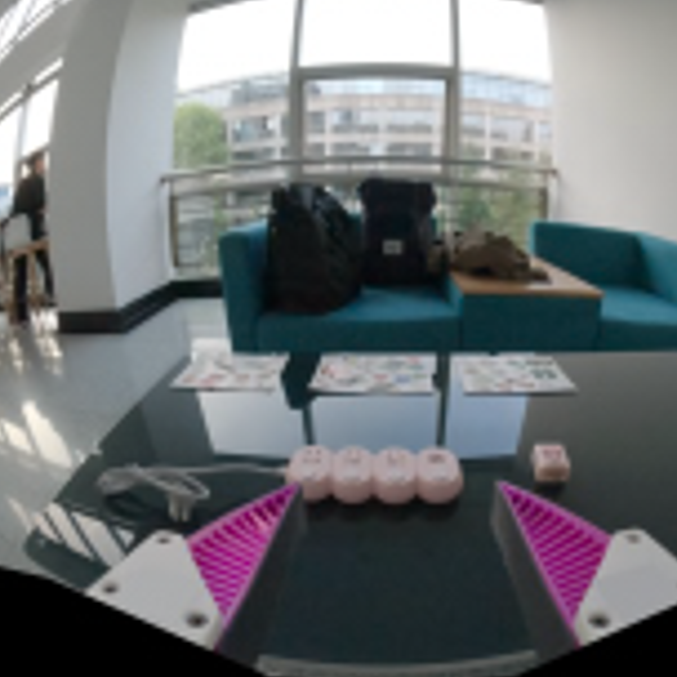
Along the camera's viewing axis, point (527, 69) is 8.0 ft out.
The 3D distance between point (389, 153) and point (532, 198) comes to 4.1 ft.
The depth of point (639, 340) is 3.3 ft.
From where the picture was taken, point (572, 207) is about 7.8 ft away.
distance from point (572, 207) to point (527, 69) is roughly 4.5 ft
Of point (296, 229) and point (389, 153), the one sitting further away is point (389, 153).
